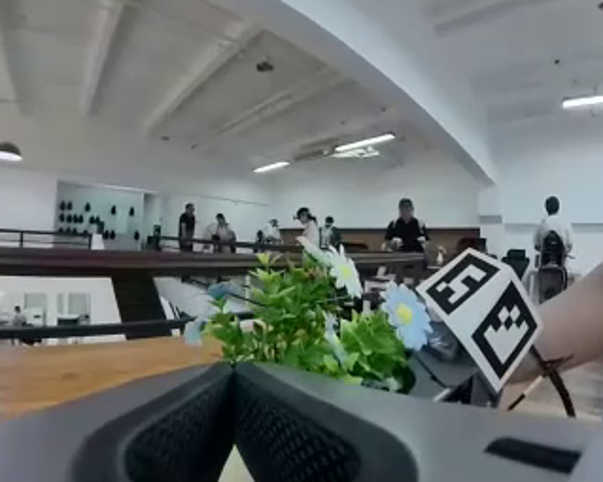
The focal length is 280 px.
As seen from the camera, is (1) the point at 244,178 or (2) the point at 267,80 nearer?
(2) the point at 267,80

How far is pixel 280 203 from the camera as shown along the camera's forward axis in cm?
665.9

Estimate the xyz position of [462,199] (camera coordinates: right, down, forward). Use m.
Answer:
(3.030, -0.735, 5.216)

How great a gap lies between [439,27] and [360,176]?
3.544 metres

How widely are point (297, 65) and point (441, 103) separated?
2125 mm

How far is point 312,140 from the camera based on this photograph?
5.946m

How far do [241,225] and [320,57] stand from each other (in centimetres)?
476.0

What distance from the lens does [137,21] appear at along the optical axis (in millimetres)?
2618

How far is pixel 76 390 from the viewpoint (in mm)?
376

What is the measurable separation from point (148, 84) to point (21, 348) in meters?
5.092

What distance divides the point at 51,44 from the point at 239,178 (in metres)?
4.615

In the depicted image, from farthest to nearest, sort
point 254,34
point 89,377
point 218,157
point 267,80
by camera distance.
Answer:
point 218,157, point 267,80, point 254,34, point 89,377

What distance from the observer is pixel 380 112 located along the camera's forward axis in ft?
16.220

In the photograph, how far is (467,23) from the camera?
2547mm

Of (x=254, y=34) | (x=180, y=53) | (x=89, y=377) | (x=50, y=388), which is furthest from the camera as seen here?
(x=180, y=53)

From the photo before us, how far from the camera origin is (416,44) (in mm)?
2354

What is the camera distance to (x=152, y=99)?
4.536m

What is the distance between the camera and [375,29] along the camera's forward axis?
1766mm

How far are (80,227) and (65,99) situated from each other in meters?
2.683

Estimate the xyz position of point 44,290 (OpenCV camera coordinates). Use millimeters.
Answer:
(-5305, 1153, 4461)

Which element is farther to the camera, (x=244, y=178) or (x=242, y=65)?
(x=244, y=178)

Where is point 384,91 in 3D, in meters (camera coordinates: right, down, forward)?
(0.642, -1.069, 1.959)

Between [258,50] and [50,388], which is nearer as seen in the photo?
[50,388]
